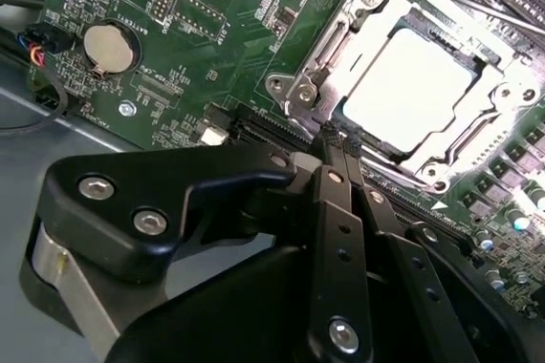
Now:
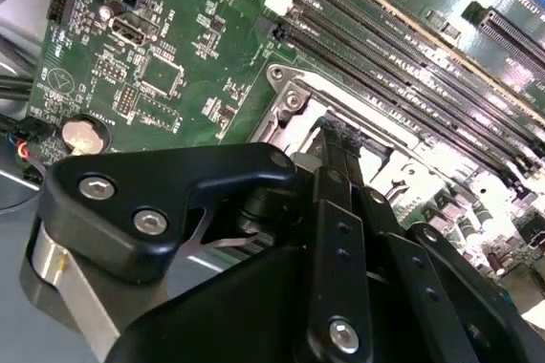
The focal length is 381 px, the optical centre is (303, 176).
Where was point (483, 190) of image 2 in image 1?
out of view
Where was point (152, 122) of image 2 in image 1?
[193, 30]
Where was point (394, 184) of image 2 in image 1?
[481, 112]
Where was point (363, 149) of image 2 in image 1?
[452, 61]
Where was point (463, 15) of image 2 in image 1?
out of view
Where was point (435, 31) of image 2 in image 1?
out of view
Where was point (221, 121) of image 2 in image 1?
[277, 28]
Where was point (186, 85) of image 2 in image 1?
out of view
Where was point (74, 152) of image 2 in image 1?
[97, 68]
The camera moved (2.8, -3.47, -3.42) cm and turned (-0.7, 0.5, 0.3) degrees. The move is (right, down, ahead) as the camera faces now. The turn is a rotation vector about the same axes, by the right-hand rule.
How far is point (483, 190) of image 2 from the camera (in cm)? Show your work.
Same point in image 1: out of view, so can't triangulate
Estimated depth ≈ 20.4 cm
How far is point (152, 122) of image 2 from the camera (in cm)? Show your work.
Same point in image 1: (193, 30)
Lens distortion: small
Corrected for the turn = (193, 30) rotated by (0.7, -0.5, -0.3) degrees = (188, 25)
Parallax in y = 25 - 122 = -97 px
Pixels from centre = 25 - 176 = -151 px
Depth = (focal length × move down - pixels from centre × move ahead) / parallax = (381 × (-3.47) - (-151) × (-3.42)) / (-97) = (-1322.07 - 516.42) / (-97) = -1838.49 / (-97) = 19.0 cm
